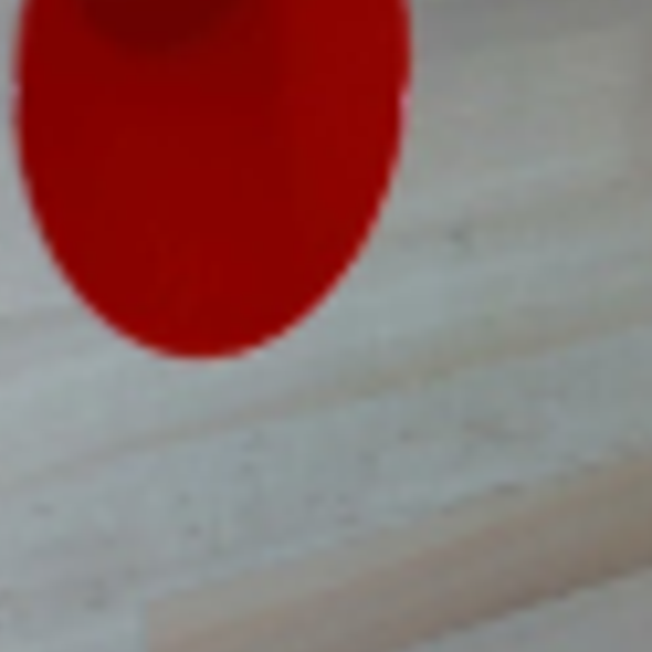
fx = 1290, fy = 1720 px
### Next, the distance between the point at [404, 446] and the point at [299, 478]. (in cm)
3.3 cm.

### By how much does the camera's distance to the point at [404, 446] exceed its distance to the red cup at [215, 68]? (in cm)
6.7 cm.

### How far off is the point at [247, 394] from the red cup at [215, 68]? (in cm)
7.5 cm.

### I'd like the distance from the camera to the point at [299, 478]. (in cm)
37.9 cm.

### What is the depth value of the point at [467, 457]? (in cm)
39.6 cm.

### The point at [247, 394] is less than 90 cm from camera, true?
Yes.

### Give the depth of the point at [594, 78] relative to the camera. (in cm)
36.8 cm.

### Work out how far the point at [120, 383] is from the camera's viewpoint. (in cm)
35.1 cm.

